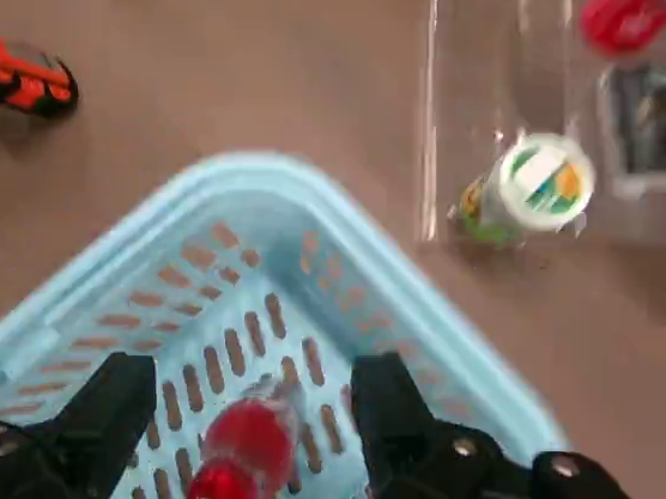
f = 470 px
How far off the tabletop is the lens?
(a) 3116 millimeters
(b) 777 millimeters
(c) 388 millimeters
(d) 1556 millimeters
c
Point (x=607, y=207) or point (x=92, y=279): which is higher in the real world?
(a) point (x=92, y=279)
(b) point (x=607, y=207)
a
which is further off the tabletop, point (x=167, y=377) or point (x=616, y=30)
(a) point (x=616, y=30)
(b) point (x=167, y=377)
a
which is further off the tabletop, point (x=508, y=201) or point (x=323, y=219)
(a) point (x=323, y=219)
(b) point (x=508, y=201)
a
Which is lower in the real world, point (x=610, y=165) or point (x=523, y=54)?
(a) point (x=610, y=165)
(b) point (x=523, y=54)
b
